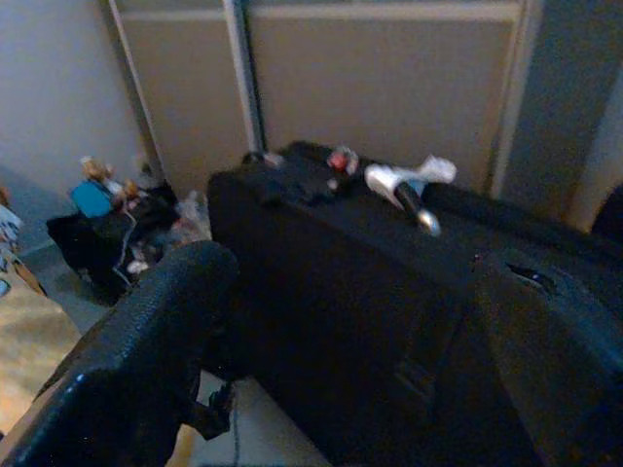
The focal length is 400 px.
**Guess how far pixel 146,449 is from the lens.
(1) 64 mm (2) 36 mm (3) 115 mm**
1

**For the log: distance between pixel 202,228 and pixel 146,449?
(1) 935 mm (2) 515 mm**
1

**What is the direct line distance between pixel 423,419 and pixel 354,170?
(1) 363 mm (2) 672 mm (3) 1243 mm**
1

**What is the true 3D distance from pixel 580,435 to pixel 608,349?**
15 mm

